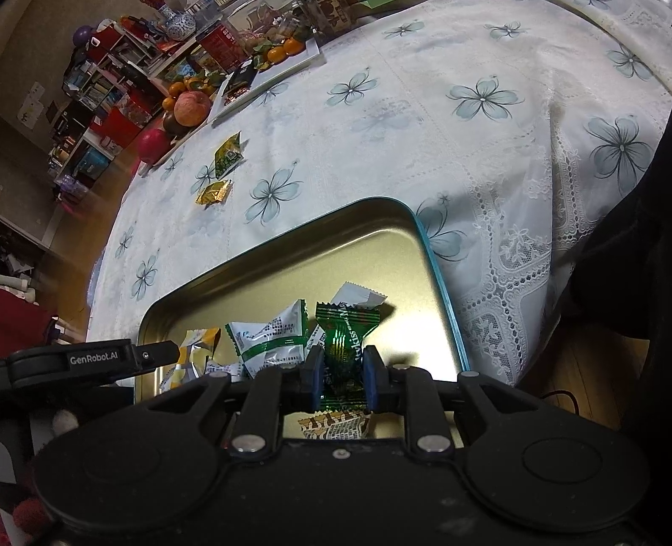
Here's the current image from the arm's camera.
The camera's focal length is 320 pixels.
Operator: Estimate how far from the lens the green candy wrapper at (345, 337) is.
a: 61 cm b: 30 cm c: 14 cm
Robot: c
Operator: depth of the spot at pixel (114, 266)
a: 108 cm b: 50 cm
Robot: b
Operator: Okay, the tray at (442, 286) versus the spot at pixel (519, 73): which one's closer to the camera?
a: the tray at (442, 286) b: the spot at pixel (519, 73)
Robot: a
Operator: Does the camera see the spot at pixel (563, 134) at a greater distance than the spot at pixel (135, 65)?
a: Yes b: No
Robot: b
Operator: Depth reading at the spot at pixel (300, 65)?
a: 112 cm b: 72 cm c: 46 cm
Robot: c
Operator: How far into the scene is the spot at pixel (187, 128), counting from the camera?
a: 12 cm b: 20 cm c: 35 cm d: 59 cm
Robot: d
